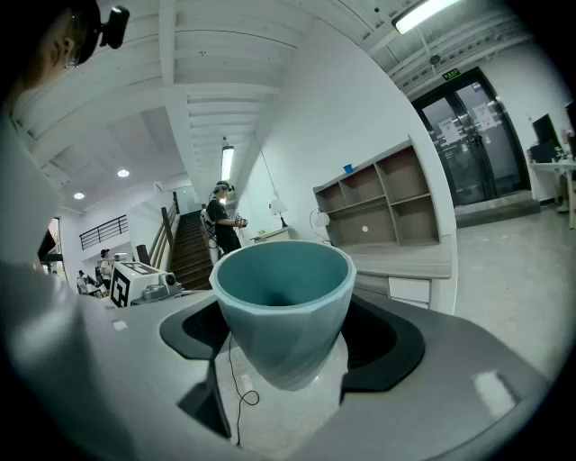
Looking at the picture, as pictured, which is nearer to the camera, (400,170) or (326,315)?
(326,315)

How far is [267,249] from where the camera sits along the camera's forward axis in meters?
0.099

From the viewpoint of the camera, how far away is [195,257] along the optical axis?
320.0 centimetres

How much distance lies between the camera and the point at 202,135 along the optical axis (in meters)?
1.732

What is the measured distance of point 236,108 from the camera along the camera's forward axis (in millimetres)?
1511

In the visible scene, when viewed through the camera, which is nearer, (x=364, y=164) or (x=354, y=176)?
(x=364, y=164)

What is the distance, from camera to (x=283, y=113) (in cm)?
139.8

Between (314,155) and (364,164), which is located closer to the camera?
(364,164)

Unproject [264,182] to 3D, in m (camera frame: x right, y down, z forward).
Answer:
(-0.452, -0.842, 2.411)

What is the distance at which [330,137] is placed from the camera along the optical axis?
1029mm

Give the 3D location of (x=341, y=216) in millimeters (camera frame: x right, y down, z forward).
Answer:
(494, -108, 1224)

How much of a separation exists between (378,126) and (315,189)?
2.401 ft

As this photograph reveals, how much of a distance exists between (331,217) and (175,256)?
4.192 metres

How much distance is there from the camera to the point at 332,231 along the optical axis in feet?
4.219

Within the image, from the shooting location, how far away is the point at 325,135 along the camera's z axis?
3.500 feet

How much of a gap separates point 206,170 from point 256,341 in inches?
136.92

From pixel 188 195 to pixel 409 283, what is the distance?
20.348ft
